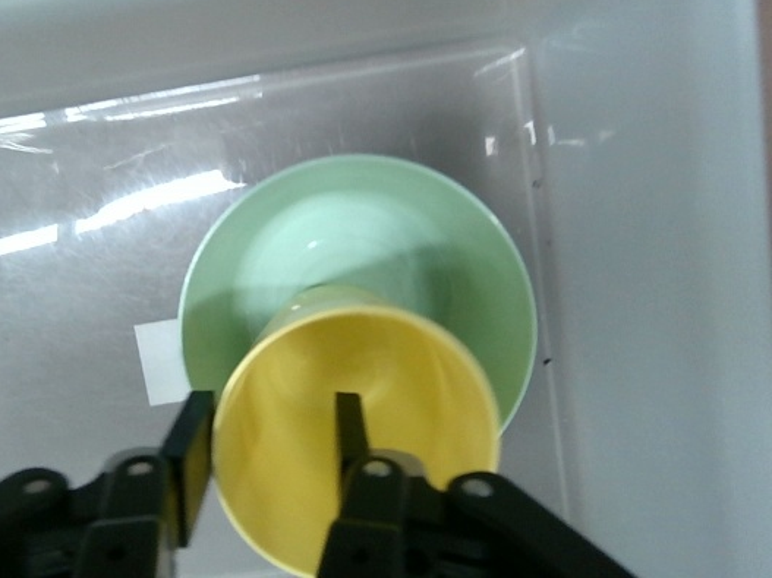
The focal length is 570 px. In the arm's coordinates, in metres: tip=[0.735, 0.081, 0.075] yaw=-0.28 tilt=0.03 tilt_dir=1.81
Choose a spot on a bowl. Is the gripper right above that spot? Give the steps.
Bowl: at (346, 227)
Going straight down, the gripper lands at: (281, 397)
Offset right in the picture ≈ 0.026 m
Offset up in the picture ≈ 0.061 m
Picture right, in the arm's axes = (cos(yaw), sin(yaw)) = (cos(-0.28), sin(-0.28)) = (0.961, -0.276)
Picture up, in the arm's axes = (-sin(yaw), cos(yaw)) = (0.276, 0.961)
Move = offset right × picture right + offset up × picture up = 0.026 × (0.961, -0.276) + 0.061 × (0.276, 0.961) = (0.042, 0.051) m
New position = tip + move = (0.735, 0.081) + (0.042, 0.051) = (0.777, 0.132) m
Distance to move = √(0.042² + 0.051²) = 0.066 m
Lined up (within 0.02 m)? 0.066 ≥ 0.02, so no
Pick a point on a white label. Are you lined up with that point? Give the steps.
White label: at (160, 363)
Going straight down, the gripper lands at: (281, 397)
Offset right in the picture ≈ -0.052 m
Offset up in the picture ≈ 0.005 m
Picture right, in the arm's axes = (cos(yaw), sin(yaw)) = (cos(-0.28), sin(-0.28)) = (0.961, -0.276)
Picture up, in the arm's axes = (-sin(yaw), cos(yaw)) = (0.276, 0.961)
Move = offset right × picture right + offset up × picture up = -0.052 × (0.961, -0.276) + 0.005 × (0.276, 0.961) = (-0.049, 0.019) m
New position = tip + move = (0.735, 0.081) + (-0.049, 0.019) = (0.686, 0.100) m
Distance to move = √((-0.049)² + 0.019²) = 0.053 m
Lined up (within 0.02 m)? 0.053 ≥ 0.02, so no
